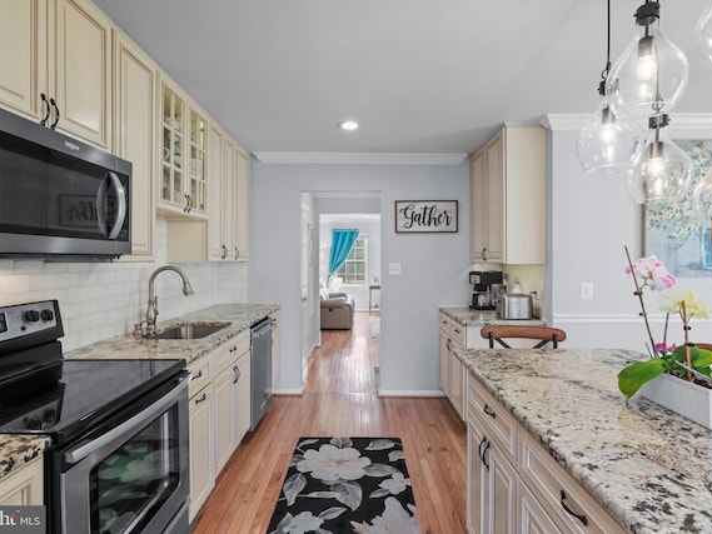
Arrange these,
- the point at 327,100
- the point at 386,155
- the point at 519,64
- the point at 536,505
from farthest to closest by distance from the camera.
1. the point at 386,155
2. the point at 327,100
3. the point at 519,64
4. the point at 536,505

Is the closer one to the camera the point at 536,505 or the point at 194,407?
the point at 536,505

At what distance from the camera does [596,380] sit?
1.52 m

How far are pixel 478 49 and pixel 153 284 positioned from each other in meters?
2.19

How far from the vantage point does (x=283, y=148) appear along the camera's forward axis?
3.85m

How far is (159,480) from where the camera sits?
1.64 meters

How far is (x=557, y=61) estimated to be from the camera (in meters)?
2.17

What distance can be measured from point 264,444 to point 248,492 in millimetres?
619

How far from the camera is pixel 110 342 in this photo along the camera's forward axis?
2178 mm

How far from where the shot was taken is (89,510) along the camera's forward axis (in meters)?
1.17

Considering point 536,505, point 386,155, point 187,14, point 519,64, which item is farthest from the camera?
point 386,155

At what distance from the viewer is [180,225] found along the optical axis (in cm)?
300

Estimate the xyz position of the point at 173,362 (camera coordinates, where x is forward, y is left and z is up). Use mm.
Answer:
(1785, 776, -404)

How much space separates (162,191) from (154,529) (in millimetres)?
1584

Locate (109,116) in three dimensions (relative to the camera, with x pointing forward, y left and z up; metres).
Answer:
(1.80, 1.05, 0.64)

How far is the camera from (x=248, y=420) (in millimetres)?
2973

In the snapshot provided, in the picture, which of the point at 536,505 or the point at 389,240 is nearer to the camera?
the point at 536,505

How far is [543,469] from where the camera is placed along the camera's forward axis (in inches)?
44.2

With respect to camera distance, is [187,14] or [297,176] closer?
[187,14]

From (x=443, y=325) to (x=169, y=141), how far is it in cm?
273

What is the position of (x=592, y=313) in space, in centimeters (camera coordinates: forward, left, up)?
(300, -170, -33)

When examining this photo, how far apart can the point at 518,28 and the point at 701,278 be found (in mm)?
2421

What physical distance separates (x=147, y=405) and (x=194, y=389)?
54 cm
